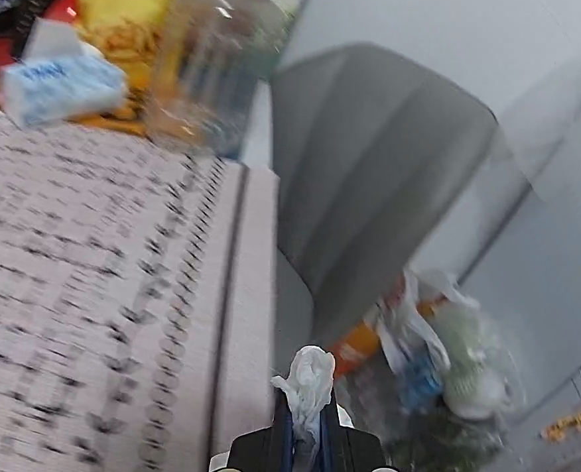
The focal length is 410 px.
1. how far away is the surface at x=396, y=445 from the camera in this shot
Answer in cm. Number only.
90.7
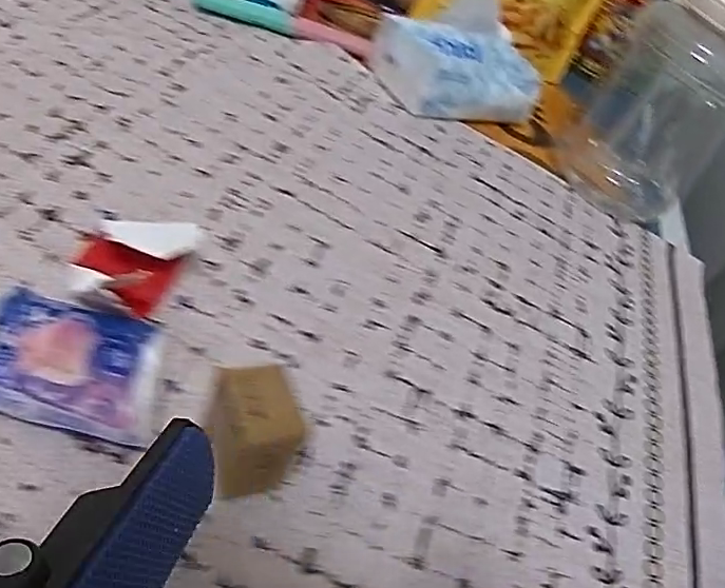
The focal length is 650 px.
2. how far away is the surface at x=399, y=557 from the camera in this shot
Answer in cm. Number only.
24.3
